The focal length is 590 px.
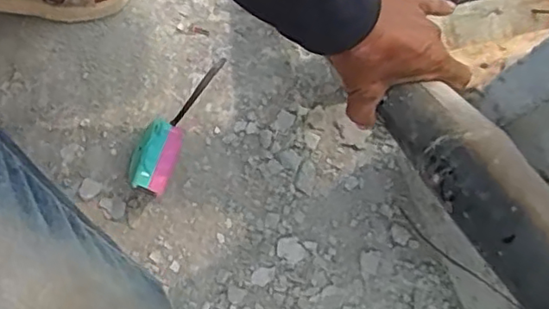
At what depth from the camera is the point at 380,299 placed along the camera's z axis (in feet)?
2.210

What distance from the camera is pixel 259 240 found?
669 millimetres

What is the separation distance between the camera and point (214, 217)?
67.1 cm

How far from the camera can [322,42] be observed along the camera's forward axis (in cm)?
43.5

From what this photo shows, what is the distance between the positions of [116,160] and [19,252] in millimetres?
285

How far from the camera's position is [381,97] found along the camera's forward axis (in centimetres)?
50.3

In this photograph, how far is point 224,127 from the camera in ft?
2.294

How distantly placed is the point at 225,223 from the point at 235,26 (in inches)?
9.67

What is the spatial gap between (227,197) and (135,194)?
10.5 centimetres

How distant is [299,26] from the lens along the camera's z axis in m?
0.421

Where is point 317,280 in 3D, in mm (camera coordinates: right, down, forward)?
(41, 131, 664)

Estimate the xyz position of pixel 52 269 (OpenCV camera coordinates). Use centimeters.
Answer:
(-15.5, 7.9, 40.0)

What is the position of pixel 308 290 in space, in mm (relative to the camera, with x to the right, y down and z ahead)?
(31, 142, 661)

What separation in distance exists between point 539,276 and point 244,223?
346 millimetres

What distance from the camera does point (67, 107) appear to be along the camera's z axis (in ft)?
2.240

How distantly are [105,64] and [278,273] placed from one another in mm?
320

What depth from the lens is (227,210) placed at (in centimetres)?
67.5
